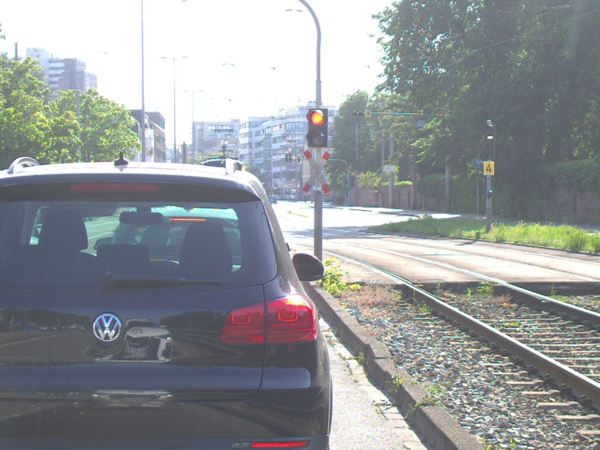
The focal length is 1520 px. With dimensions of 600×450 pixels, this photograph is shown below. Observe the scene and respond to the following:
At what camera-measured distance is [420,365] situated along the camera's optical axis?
13538mm

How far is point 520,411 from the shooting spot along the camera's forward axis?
1082 centimetres

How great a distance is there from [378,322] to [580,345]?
8.89 ft

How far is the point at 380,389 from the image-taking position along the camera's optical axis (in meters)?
12.4

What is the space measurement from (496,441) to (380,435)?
2.64ft

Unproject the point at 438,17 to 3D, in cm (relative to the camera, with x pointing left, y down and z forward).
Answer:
(-656, -973, 7199)

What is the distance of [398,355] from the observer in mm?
13716

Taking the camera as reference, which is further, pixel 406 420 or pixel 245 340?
pixel 406 420

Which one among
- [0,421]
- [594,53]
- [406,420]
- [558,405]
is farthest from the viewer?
[594,53]

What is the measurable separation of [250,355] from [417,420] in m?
4.80

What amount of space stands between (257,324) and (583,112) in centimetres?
6893

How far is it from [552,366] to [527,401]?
1.71m

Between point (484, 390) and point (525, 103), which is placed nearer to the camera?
point (484, 390)

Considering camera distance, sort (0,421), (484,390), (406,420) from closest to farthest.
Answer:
1. (0,421)
2. (406,420)
3. (484,390)

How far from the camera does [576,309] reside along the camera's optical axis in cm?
1915

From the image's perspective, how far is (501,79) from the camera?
70.7m

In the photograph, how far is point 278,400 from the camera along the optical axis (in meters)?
5.87

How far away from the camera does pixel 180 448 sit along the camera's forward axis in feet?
19.2

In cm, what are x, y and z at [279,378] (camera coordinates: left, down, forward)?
(8, 58, 579)

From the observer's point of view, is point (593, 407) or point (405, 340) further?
point (405, 340)

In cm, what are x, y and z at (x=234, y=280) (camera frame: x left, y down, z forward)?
(26, 22, 593)

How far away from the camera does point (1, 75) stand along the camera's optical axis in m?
70.1

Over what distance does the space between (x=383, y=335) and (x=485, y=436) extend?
18.8 ft
